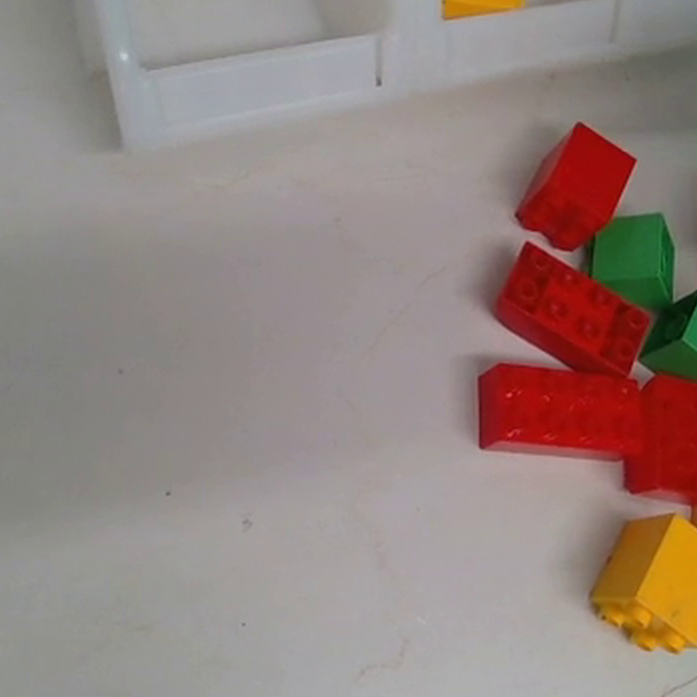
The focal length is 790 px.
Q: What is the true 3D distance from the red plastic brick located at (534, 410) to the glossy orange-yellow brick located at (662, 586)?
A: 78 mm
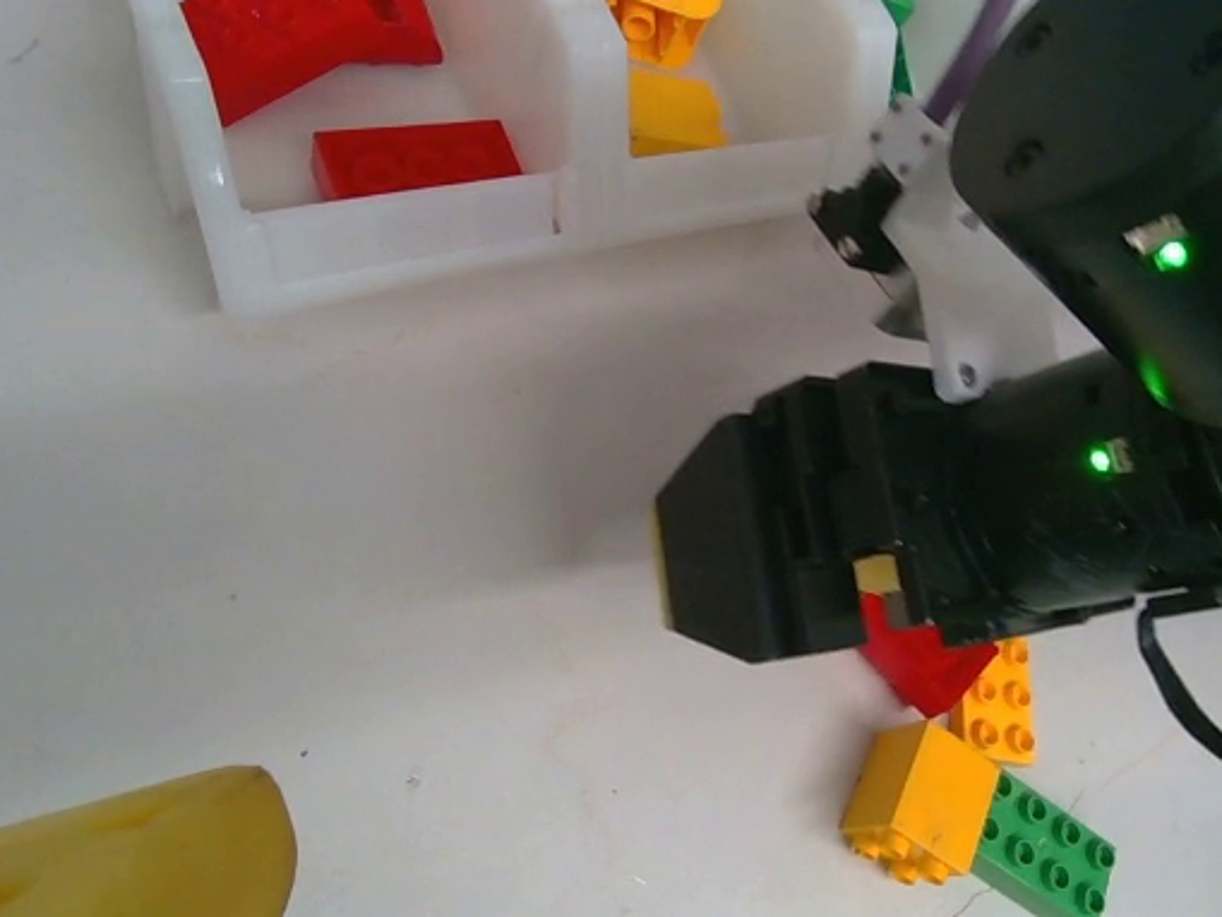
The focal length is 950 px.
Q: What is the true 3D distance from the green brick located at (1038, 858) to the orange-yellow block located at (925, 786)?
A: 58 mm
